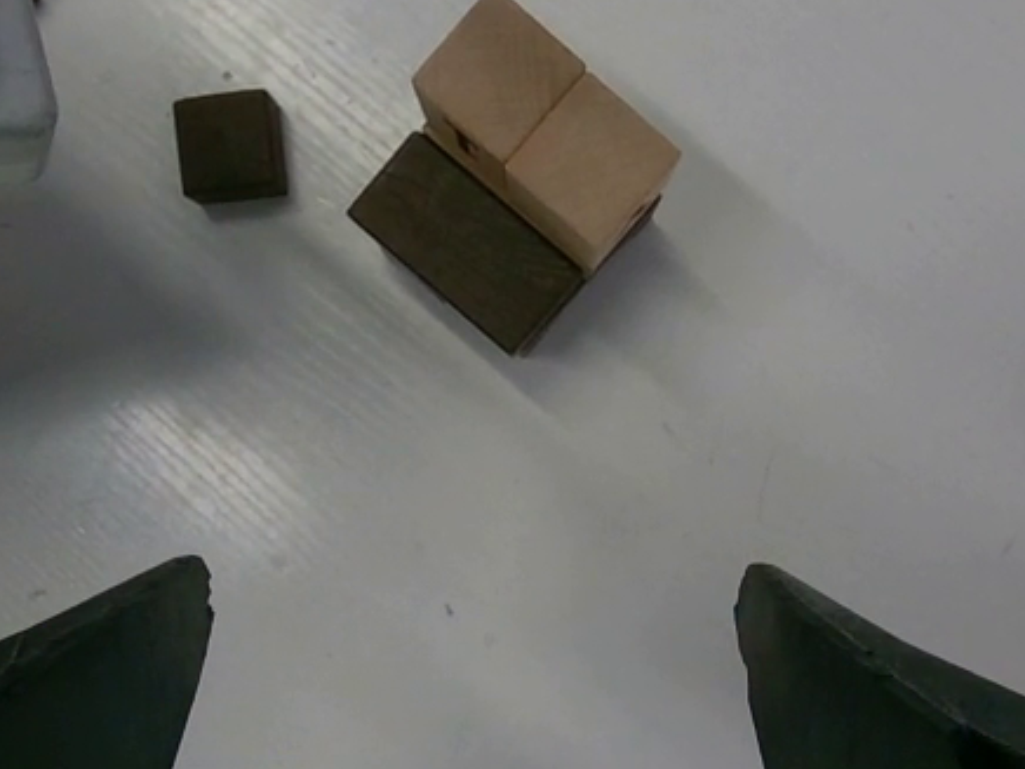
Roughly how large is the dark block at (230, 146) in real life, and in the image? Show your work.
Physical span: about 3.1 cm
Edge pixels: (225, 95), (236, 200)
Apparent span = sqrt((236 - 225)^2 + (200 - 95)^2) = 106 px
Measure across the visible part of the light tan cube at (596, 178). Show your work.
Physical span: about 3.2 cm
Edge pixels: (537, 127), (640, 217)
Apparent span = sqrt((640 - 537)^2 + (217 - 127)^2) = 137 px
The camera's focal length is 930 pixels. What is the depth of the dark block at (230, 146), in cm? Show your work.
Distance from the camera = focal length * physical span / apparent span = 930 * 3.1 / 106 = 27.2 cm
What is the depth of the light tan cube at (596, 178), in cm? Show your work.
Distance from the camera = focal length * physical span / apparent span = 930 * 3.2 / 137 = 21.7 cm
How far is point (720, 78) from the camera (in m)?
0.284
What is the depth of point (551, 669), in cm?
29.6
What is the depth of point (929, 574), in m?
0.288
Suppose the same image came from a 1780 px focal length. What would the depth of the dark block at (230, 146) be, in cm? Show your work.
Distance from the camera = focal length * physical span / apparent span = 1780 * 3.1 / 106 = 52.1 cm
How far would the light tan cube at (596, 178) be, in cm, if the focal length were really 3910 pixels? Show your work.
Distance from the camera = focal length * physical span / apparent span = 3910 * 3.2 / 137 = 91.3 cm
